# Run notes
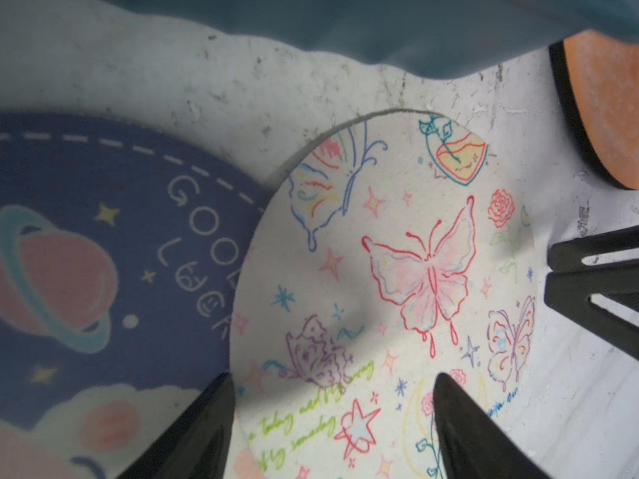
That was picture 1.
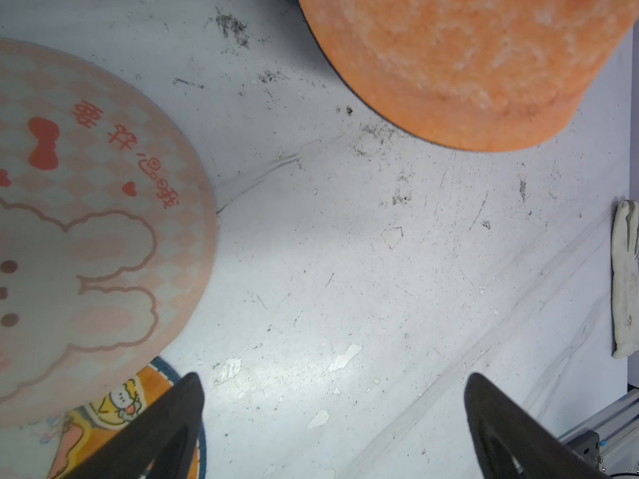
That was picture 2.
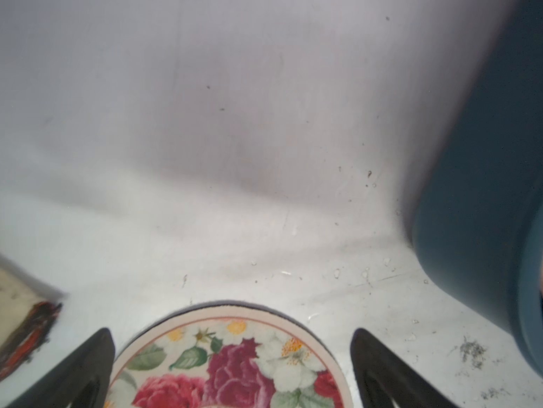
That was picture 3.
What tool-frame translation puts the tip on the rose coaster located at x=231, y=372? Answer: left 0.1 in, then down 2.8 in, then forward 1.2 in
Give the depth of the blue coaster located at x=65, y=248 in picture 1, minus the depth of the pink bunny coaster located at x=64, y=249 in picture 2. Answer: -2.7 in
